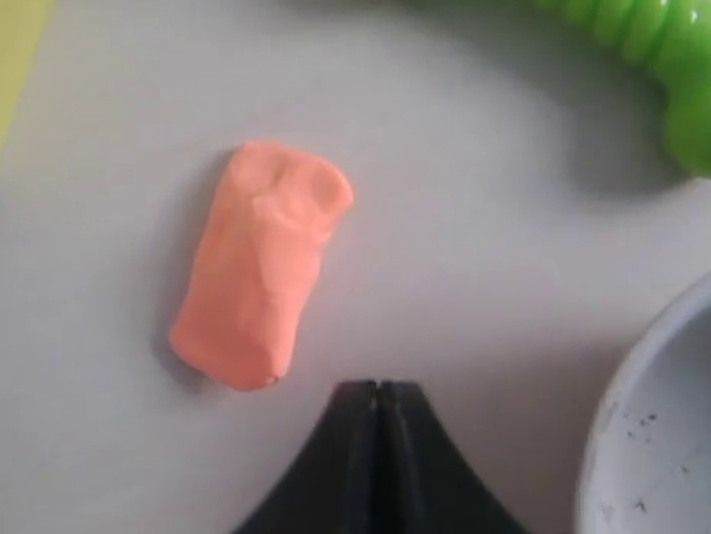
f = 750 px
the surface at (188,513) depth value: 209 millimetres
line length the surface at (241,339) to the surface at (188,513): 51 millimetres
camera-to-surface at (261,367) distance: 197 millimetres
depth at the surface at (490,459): 215 millimetres
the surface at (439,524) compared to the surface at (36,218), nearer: the surface at (439,524)
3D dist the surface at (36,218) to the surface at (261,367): 76 millimetres
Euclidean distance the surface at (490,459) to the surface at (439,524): 143 millimetres
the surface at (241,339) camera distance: 198 millimetres
